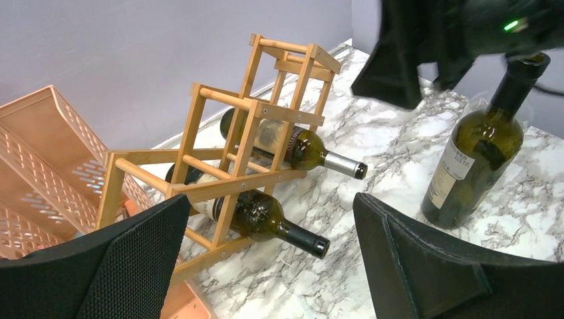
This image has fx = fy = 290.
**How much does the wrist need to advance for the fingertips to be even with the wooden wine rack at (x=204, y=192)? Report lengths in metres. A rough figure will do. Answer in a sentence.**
The axial distance from the jaws to the wooden wine rack is 0.10 m.

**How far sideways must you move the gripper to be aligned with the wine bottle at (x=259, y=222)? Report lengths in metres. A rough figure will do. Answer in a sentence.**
The arm's lateral step to align the jaws with the wine bottle at (x=259, y=222) is 0.03 m left.

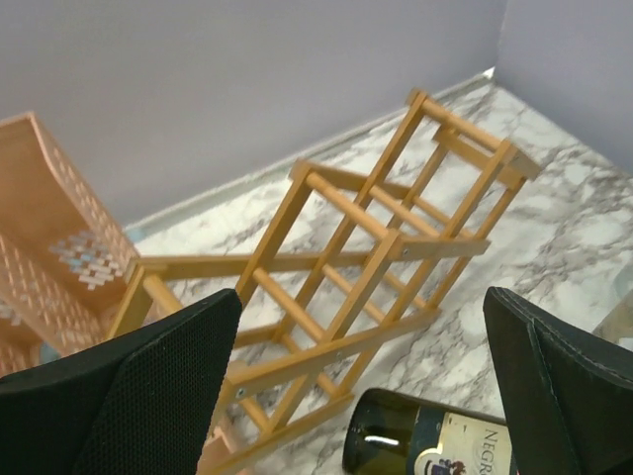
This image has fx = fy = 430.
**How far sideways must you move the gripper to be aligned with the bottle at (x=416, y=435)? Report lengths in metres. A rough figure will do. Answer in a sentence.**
The arm's lateral step to align the jaws with the bottle at (x=416, y=435) is 0.03 m right.

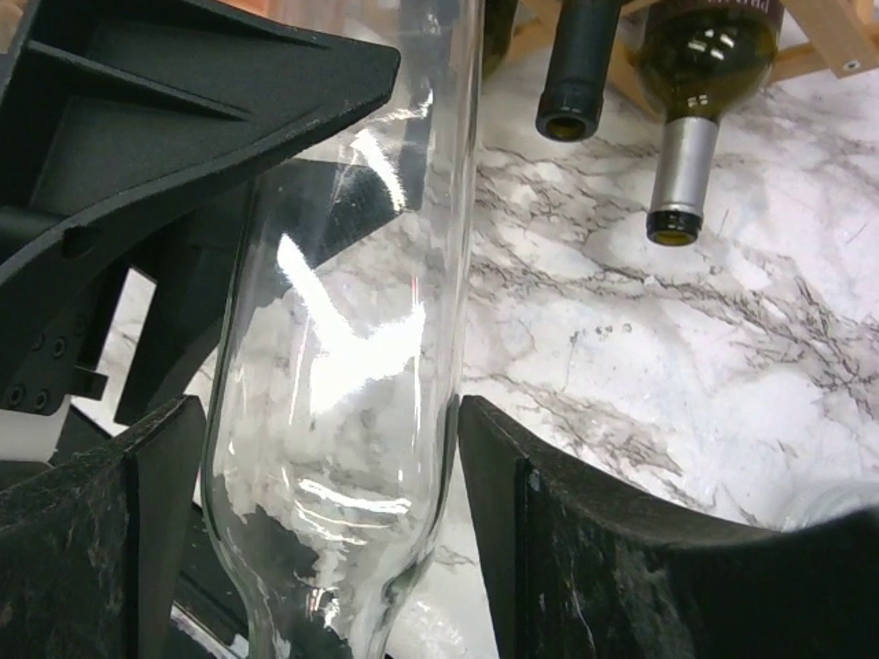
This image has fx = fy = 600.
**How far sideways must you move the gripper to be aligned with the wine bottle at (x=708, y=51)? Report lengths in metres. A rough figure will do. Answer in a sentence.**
The arm's lateral step to align the jaws with the wine bottle at (x=708, y=51) is 0.21 m right.

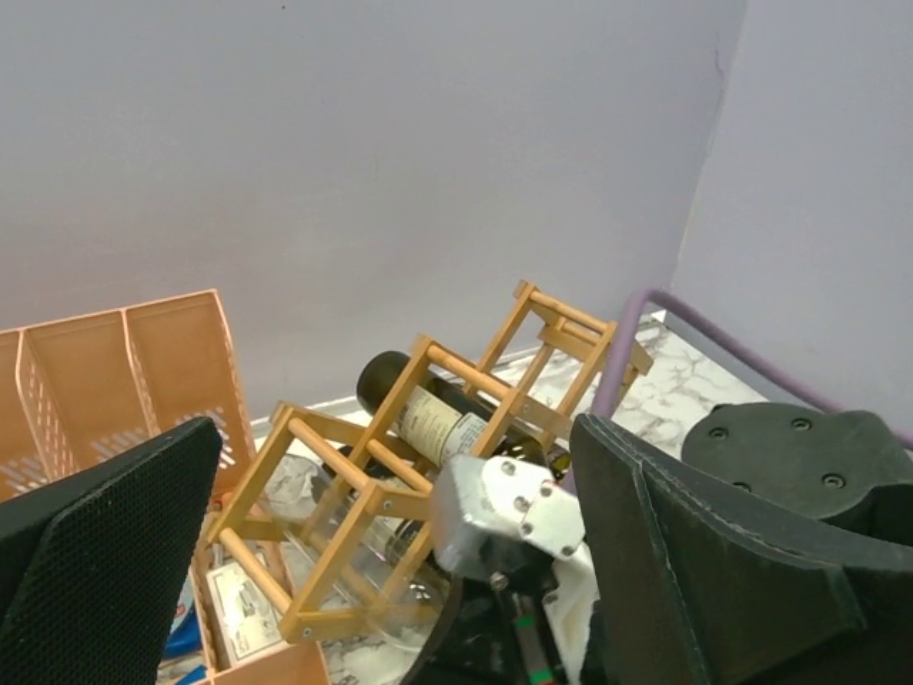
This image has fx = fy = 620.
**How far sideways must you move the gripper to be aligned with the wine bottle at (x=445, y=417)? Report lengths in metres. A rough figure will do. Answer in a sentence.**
The arm's lateral step to align the jaws with the wine bottle at (x=445, y=417) is 0.03 m right.

